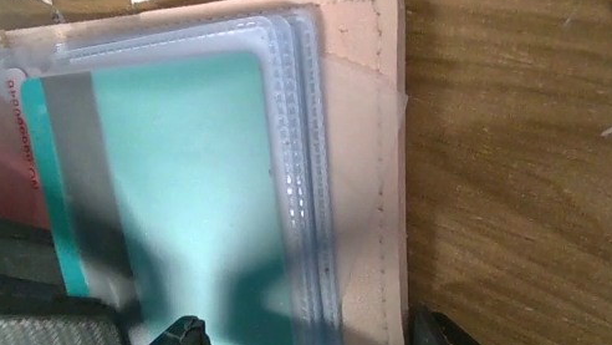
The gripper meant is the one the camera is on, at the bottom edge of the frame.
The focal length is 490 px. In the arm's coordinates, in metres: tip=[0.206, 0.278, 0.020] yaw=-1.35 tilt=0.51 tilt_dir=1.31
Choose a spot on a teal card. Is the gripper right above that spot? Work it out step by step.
Teal card: pixel (184, 236)
Going straight down, the gripper lands at: (314, 341)
Error right in the image ≈ -0.026 m
Error up in the image ≈ 0.020 m
Image right, in the arm's axes = (cos(yaw), sin(yaw)) = (cos(-1.35), sin(-1.35)) = (0.219, -0.976)
Image up, in the arm's axes = (-sin(yaw), cos(yaw)) = (0.976, 0.219)
Move = error right × image right + error up × image up = -0.026 × (0.219, -0.976) + 0.020 × (0.976, 0.219) = (0.014, 0.030) m
Target = tip + move = (0.206, 0.278) + (0.014, 0.030) = (0.220, 0.308) m
Length of the move = √(0.014² + 0.030²) = 0.033 m
Lined up (within 0.02 m)? 0.033 ≥ 0.02, so no
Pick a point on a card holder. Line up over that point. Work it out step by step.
Card holder: pixel (365, 123)
Going straight down, the gripper lands at: (314, 341)
Error right in the image ≈ 0.008 m
Error up in the image ≈ 0.042 m
Image right, in the arm's axes = (cos(yaw), sin(yaw)) = (cos(-1.35), sin(-1.35)) = (0.219, -0.976)
Image up, in the arm's axes = (-sin(yaw), cos(yaw)) = (0.976, 0.219)
Move = error right × image right + error up × image up = 0.008 × (0.219, -0.976) + 0.042 × (0.976, 0.219) = (0.043, 0.001) m
Target = tip + move = (0.206, 0.278) + (0.043, 0.001) = (0.249, 0.279) m
Length of the move = √(0.043² + 0.001²) = 0.043 m
Lined up to begin with (within 0.02 m)? 0.043 ≥ 0.02, so no
